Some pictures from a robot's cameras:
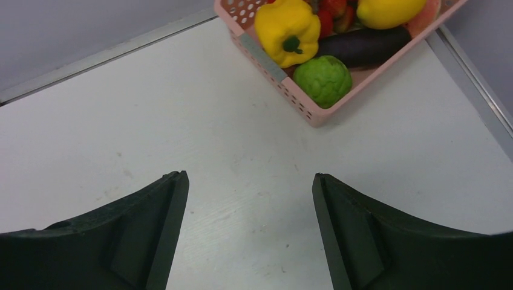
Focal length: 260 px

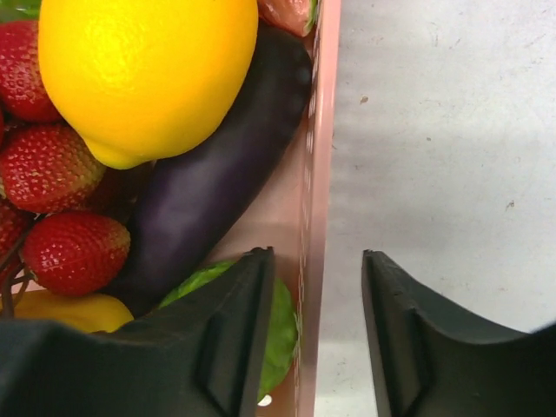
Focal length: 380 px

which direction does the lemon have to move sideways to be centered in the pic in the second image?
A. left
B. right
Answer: B
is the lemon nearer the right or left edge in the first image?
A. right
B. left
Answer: A
